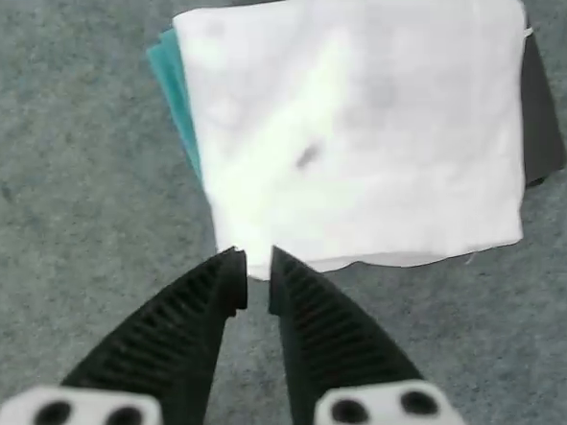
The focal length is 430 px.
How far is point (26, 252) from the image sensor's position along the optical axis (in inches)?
10.42

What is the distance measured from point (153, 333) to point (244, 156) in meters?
0.143

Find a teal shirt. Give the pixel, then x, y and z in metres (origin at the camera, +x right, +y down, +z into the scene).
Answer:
(174, 92), at (-0.064, -0.070, 0.251)

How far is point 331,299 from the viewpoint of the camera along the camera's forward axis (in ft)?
0.353

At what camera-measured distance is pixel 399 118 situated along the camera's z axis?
221 millimetres

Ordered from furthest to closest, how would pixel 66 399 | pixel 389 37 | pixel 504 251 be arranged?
1. pixel 504 251
2. pixel 389 37
3. pixel 66 399

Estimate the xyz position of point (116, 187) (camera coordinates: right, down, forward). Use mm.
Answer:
(-102, -15, 264)

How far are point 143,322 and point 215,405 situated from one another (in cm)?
21.9

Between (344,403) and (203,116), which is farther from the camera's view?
(203,116)

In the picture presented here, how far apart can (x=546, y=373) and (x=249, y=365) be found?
20.4cm

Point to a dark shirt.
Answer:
[538, 111]

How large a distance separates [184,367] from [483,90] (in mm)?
204

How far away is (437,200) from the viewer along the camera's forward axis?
228 millimetres

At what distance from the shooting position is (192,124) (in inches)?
10.00

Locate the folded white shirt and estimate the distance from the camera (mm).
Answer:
(354, 131), 221 mm

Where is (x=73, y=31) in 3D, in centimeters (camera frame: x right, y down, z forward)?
(-12.3, -10.6, 24.9)

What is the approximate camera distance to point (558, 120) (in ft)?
0.922

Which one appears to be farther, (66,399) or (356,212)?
(356,212)

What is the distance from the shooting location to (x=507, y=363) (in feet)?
0.996

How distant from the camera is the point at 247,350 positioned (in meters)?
0.287
